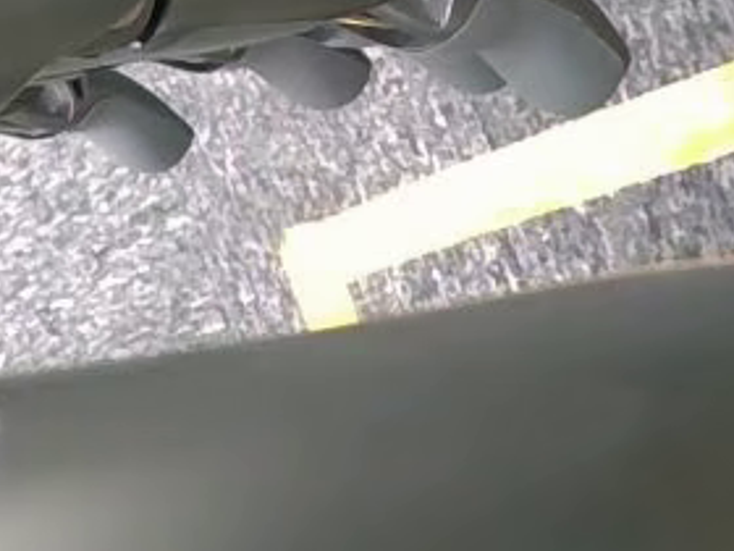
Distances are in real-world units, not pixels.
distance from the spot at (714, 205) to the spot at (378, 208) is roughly 22 centimetres
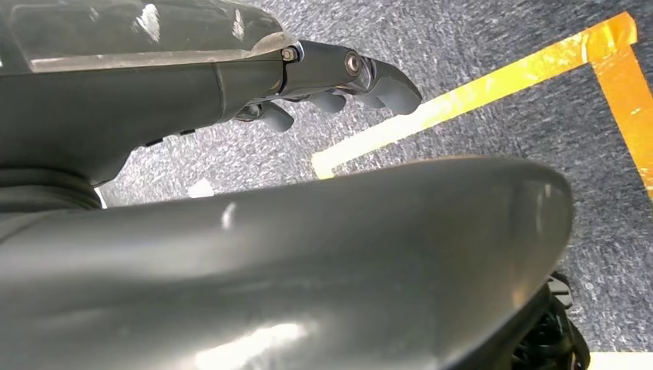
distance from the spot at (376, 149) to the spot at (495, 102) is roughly 25 centimetres
